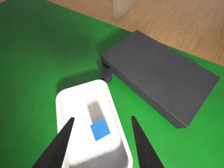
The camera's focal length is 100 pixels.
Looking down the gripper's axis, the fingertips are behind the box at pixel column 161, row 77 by 11 cm.
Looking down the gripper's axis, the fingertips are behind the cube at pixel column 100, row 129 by 3 cm.
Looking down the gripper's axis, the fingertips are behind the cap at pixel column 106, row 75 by 13 cm.
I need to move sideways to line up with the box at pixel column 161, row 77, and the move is 12 cm to the right.
